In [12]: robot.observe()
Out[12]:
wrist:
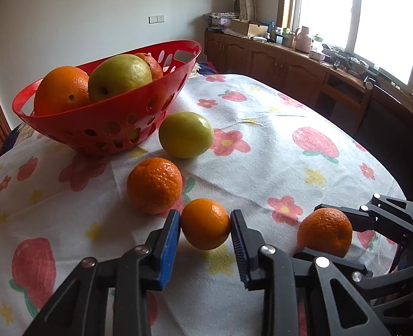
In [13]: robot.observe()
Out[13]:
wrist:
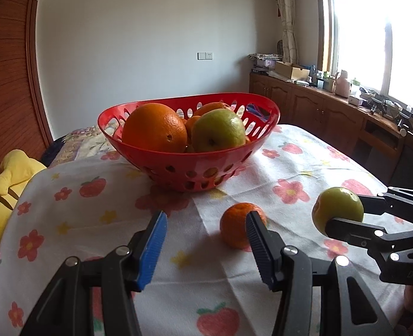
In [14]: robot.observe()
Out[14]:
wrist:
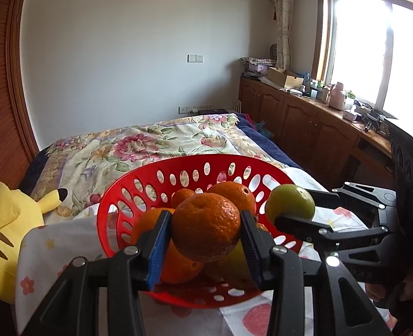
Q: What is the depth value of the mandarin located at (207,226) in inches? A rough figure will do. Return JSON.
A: {"estimate_in": 4}
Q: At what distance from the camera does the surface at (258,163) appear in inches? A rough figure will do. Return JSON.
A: {"estimate_in": 11}
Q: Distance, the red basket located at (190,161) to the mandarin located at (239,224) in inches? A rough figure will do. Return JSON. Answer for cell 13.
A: {"estimate_in": 3}
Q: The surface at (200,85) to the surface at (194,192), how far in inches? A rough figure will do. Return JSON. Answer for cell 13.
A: {"estimate_in": 79}
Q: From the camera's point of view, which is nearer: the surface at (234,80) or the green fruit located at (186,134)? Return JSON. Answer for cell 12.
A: {"estimate": "green fruit located at (186,134)"}
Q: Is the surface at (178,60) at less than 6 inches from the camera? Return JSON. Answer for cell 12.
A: {"estimate": false}
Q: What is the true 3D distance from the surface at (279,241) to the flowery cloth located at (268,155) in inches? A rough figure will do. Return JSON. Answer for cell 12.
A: {"estimate_in": 4}
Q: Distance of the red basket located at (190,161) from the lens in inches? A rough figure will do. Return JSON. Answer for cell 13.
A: {"estimate_in": 6}
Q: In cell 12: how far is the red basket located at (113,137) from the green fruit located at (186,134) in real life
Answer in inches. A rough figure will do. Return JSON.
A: {"estimate_in": 3}
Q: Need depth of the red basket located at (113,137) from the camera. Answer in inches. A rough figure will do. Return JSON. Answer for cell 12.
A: {"estimate_in": 6}
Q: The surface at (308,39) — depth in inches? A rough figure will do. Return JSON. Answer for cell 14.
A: {"estimate_in": 53}
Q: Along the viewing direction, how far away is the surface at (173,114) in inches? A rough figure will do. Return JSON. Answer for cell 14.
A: {"estimate_in": 80}
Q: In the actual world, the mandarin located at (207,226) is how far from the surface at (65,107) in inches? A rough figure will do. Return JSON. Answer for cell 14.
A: {"estimate_in": 84}
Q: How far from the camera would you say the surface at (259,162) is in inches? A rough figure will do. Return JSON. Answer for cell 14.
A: {"estimate_in": 11}
